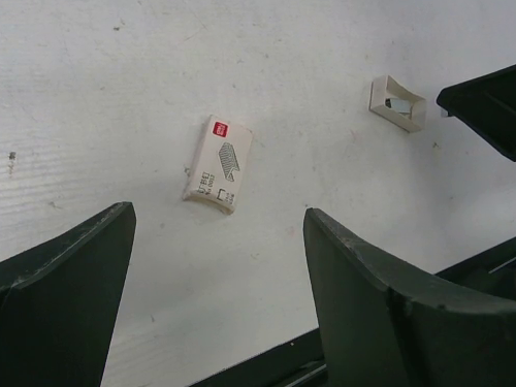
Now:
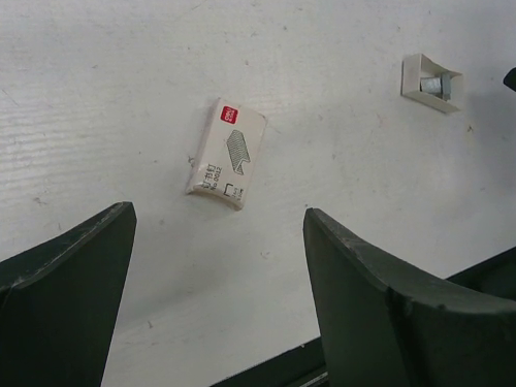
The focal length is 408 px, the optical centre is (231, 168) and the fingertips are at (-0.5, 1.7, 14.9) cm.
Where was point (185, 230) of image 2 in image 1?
[182, 233]
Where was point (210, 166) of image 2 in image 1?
[204, 174]
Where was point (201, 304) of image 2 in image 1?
[199, 301]
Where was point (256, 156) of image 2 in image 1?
[245, 165]
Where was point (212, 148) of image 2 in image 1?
[205, 158]
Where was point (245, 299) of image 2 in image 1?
[238, 296]
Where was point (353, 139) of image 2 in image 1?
[330, 153]
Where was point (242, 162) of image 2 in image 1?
[232, 171]
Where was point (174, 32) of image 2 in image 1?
[171, 59]
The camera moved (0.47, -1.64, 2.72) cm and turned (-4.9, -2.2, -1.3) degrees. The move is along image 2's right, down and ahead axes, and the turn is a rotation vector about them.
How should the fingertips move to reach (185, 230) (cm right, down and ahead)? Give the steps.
Match in image 1: (182, 233)
Lens distortion: small
Without the rotation = (182, 233) rotated by (4.9, 2.2, 1.3) degrees = (197, 197)
Shift in y = 197 - 230 = -33 px
Pixels from centre = 197 - 168 = 29 px
Depth = (focal length · move down - pixels from centre · move ahead) / shift = (408 · (-1.64) - 29 · 2.72) / (-33) = (-669.12 - 78.88) / (-33) = -748 / (-33) = 22.7 cm
Right of the camera = (x - centre x) · depth / focal length = (185 - 231) · 22.7 / 408 = -2.6 cm
Down from the camera = (y - centre y) · depth / focal length = (230 - 168) · 22.7 / 408 = 3.4 cm
From the fingertips = (right, down, depth) - fingertips = (-2.6, 3.4, 22.7) - (-0.5, 1.7, 14.9) = (-2.1, 1.7, 7.8) cm
Between the fingers? no
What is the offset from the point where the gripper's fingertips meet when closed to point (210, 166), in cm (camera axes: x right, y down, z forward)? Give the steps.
Match in image 1: (204, 174)
Lens distortion: small
Without the rotation = (204, 174) rotated by (4.9, 2.2, 1.3) degrees = (220, 139)
Shift in y = 139 - 166 = -27 px
Pixels from centre = 139 - 168 = -29 px
Depth = (focal length · move down - pixels from centre · move ahead) / shift = (408 · (-1.64) - (-29) · 2.72) / (-27) = (-669.12 - (-78.88)) / (-27) = -590.24 / (-27) = 21.9 cm
Right of the camera = (x - centre x) · depth / focal length = (210 - 231) · 21.9 / 408 = -1.1 cm
Down from the camera = (y - centre y) · depth / focal length = (166 - 168) · 21.9 / 408 = -0.1 cm
From the fingertips = (right, down, depth) - fingertips = (-1.1, -0.1, 21.9) - (-0.5, 1.7, 14.9) = (-0.6, -1.8, 7.0) cm
Between the fingers? no
